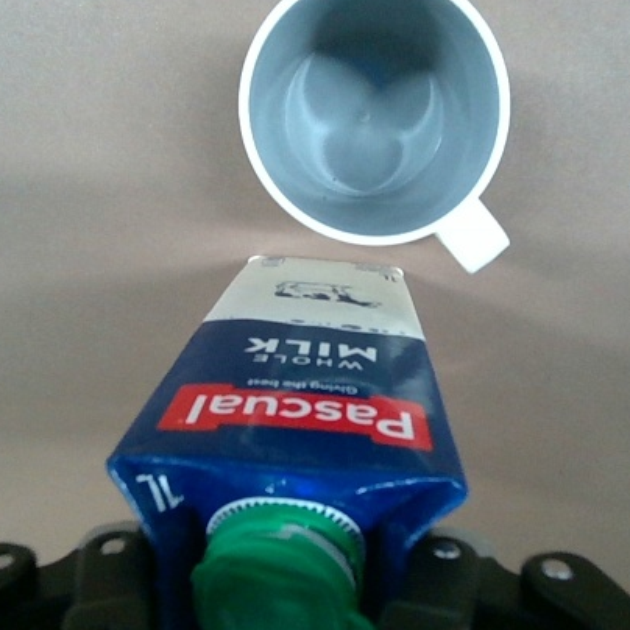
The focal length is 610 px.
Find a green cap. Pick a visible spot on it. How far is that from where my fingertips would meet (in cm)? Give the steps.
Where the fingertips would meet: pixel (296, 517), depth ≈ 16.4 cm
Green cap: pixel (283, 593), depth ≈ 11.0 cm
Ahead = object depth - fingertip depth = 11.0 - 16.4 = -5.4 cm
Right of the fingertips ≈ 0.1 cm
Down from the fingertips ≈ -0.6 cm
Total distance = sqrt(ahead^2 + right^2 + down^2) = sqrt((-5.4)^2 + 0.1^2 + (-0.6)^2) = 5.4 cm
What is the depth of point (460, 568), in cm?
11.0
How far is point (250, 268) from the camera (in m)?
0.261
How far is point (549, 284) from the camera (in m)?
0.290
